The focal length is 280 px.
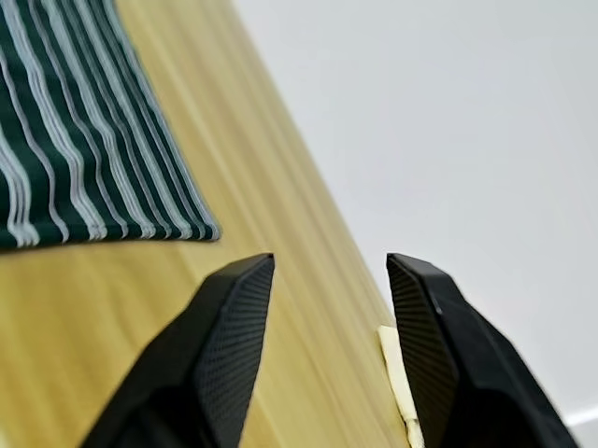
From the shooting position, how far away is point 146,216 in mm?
202

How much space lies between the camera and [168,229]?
214mm

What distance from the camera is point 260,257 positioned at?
0.094 m

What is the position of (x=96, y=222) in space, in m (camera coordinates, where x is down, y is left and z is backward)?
(-0.010, 0.122, -0.168)

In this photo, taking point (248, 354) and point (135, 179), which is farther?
point (135, 179)

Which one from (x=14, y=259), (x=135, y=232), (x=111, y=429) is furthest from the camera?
(x=135, y=232)

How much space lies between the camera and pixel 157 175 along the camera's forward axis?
0.230 meters

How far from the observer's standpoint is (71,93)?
189 mm

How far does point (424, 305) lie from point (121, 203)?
198 mm

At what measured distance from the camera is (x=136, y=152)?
22.2 cm

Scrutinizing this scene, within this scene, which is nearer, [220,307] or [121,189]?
[220,307]

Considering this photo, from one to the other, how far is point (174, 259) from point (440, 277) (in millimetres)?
189

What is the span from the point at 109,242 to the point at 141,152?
0.089 meters

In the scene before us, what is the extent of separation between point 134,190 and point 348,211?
483mm

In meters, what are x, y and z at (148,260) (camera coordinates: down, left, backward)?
(0.015, 0.104, -0.191)

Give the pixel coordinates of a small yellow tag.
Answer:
(398, 374)

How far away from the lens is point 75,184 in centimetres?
16.4

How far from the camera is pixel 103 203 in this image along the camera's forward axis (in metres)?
0.178
